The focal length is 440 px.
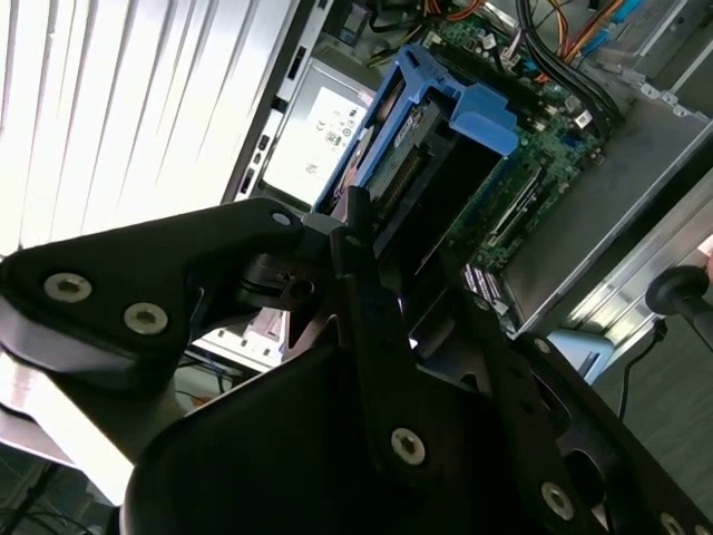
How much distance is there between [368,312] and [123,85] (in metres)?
0.56

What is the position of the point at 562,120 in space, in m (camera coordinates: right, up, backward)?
(0.235, 0.164, -0.499)

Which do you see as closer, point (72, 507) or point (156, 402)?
point (156, 402)

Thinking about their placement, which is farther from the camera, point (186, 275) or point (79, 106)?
point (79, 106)

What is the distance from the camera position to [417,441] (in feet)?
0.23

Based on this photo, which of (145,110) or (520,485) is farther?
(145,110)

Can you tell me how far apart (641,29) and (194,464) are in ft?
1.52

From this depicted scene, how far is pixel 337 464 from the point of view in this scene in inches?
2.62

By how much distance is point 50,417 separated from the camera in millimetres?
69

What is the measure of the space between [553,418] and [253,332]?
640 mm

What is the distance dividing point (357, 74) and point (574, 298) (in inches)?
11.88

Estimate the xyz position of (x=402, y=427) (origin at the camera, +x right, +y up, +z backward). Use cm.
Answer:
(0.7, -2.6, -6.9)

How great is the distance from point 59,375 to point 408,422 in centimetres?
5.5

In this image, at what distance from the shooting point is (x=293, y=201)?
41.9 centimetres

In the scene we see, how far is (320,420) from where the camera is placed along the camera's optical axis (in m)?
0.07

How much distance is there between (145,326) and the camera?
0.07 m

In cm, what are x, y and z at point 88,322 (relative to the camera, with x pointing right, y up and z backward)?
(-4.0, -0.9, -6.5)

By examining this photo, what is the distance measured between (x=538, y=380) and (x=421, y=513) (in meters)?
0.06

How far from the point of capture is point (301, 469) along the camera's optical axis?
0.06m

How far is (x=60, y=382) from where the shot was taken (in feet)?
0.22

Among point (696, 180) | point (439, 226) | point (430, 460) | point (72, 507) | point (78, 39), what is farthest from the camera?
point (72, 507)

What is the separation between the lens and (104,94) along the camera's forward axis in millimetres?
531

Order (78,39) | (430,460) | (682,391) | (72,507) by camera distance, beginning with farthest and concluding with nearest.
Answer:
(72,507)
(682,391)
(78,39)
(430,460)
